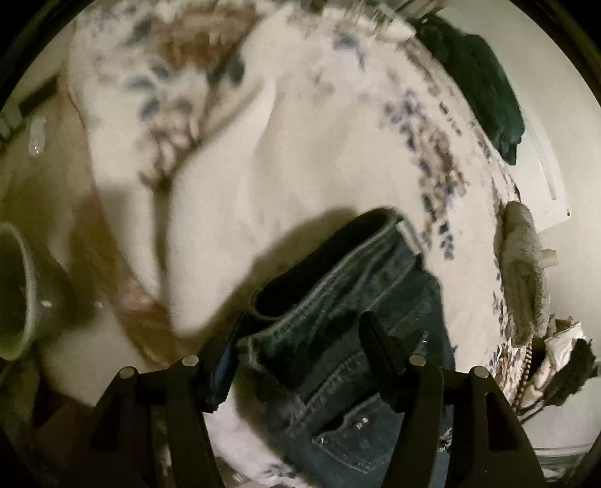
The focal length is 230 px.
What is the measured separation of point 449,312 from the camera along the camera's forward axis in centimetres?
26.8

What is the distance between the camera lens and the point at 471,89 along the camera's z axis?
0.704 m

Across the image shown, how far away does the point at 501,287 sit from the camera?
14.14 inches

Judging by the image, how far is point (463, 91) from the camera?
28.24 inches

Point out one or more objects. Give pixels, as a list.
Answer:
- green mug (19, 293)
- waistband (331, 270)
- dark green garment (485, 86)
- blanket (225, 169)
